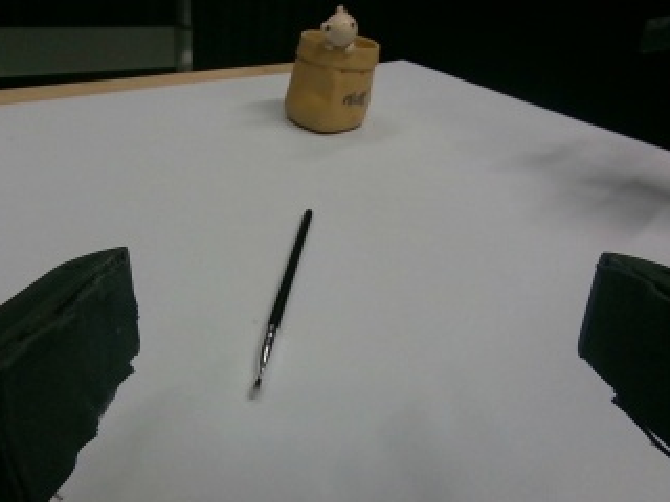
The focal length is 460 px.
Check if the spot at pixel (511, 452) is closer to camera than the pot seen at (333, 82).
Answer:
yes
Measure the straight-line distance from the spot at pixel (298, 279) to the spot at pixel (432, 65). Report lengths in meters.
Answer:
0.687m
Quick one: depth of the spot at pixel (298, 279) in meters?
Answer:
0.246m
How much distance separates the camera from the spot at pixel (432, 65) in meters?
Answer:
0.810m
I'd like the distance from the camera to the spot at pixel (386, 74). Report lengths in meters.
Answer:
0.653m
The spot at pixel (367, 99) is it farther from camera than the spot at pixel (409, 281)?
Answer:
yes
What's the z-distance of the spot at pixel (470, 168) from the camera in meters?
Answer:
0.418m
